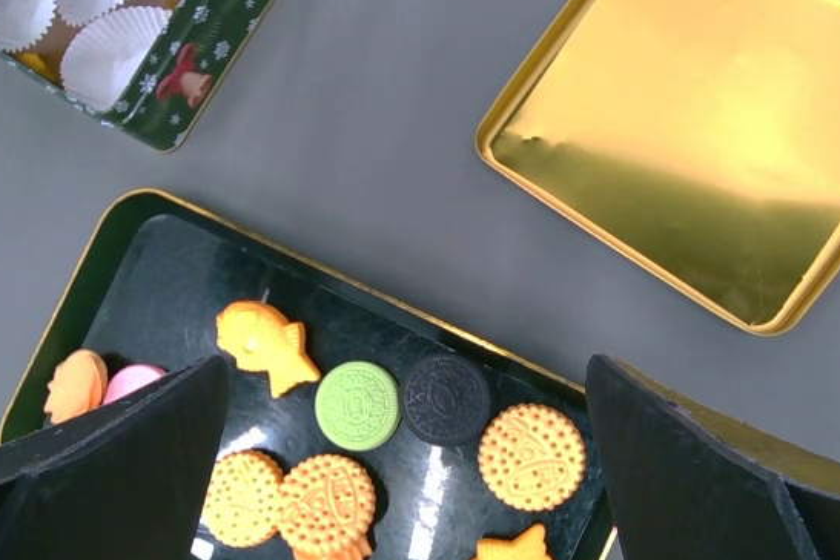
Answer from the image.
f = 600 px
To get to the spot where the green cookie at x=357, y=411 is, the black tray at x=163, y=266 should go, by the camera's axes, 0.118 m right, 0.075 m down and 0.048 m back.
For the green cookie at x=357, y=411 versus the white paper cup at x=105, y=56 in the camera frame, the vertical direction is down.
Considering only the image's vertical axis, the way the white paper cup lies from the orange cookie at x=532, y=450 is up.
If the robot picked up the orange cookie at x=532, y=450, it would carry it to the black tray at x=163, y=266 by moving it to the left in the frame.
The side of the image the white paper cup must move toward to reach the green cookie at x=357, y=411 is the right.
